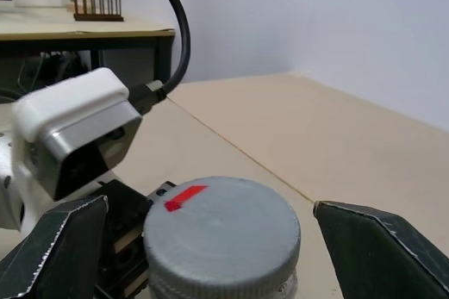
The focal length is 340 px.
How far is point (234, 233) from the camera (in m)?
0.104
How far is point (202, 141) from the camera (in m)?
0.506
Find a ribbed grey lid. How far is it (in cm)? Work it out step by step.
Location: (223, 234)
Endpoints: (145, 246), (300, 234)
Span in the image = √((300 − 145)² + (246 − 234)²) = 155 px
Real span ≈ 4.7 cm
Distance = focal length × real span / span in the image = 340 × 4.7 / 155 = 10.3 cm
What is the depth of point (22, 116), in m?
0.119
